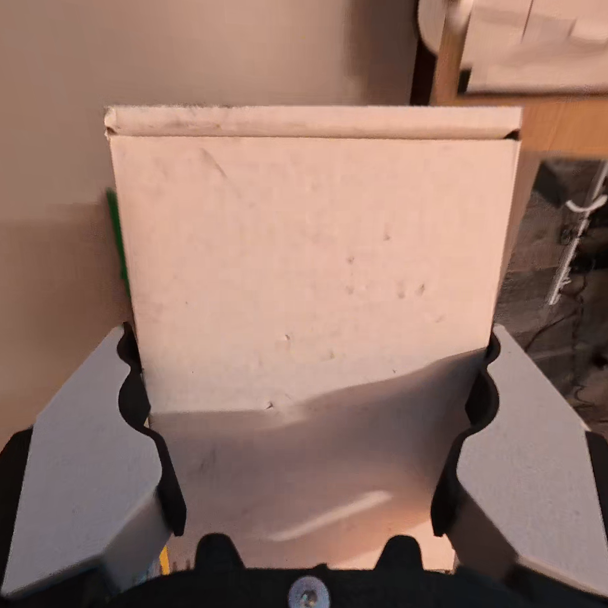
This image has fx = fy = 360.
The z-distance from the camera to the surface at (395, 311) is 0.11 metres.
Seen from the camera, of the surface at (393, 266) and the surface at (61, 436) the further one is the surface at (393, 266).
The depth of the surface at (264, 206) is 0.10 metres.
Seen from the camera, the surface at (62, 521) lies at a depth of 0.06 metres.
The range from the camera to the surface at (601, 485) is 0.06 metres.
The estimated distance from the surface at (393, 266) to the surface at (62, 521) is 0.09 metres.
